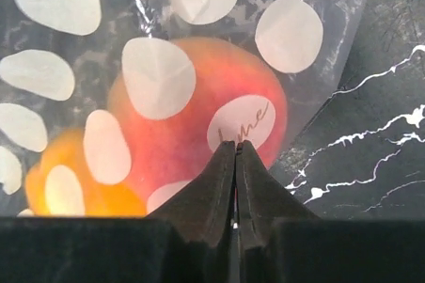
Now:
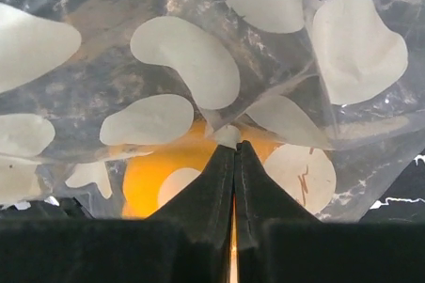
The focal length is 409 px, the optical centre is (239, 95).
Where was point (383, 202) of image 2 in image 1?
[323, 189]
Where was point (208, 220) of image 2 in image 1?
on the gripper
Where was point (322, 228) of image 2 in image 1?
on the gripper
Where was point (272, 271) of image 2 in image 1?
on the gripper
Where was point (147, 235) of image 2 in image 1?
on the gripper
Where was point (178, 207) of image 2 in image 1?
on the gripper
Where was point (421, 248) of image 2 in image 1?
on the gripper
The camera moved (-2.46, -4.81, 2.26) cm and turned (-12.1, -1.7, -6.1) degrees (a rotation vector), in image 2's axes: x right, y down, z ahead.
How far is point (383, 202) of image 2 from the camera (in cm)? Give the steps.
Match in image 1: (323, 189)
Lens distortion: small
Without the rotation = (323, 189) rotated by (12.1, 1.7, 6.1) degrees = (328, 110)
Shift in y = 110 - 202 = -92 px
Pixels from centre = 110 - 95 = 15 px
Depth = (focal length × move down - pixels from centre × move ahead) / shift = (409 × (-4.81) - 15 × 2.26) / (-92) = (-1967.29 - 33.9) / (-92) = -2001.19 / (-92) = 21.8 cm
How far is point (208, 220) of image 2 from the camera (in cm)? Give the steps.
Match in image 1: it moves with the camera, so can't triangulate
Depth by eye ≈ 7.9 cm
